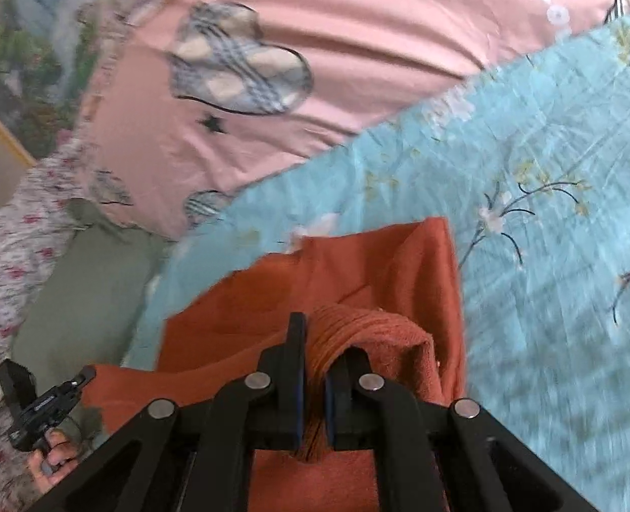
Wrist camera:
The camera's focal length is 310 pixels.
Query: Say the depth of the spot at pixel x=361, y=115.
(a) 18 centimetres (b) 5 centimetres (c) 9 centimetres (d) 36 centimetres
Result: (d)
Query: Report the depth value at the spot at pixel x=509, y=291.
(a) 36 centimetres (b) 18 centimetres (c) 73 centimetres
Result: (b)
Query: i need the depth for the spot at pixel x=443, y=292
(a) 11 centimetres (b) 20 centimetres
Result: (b)
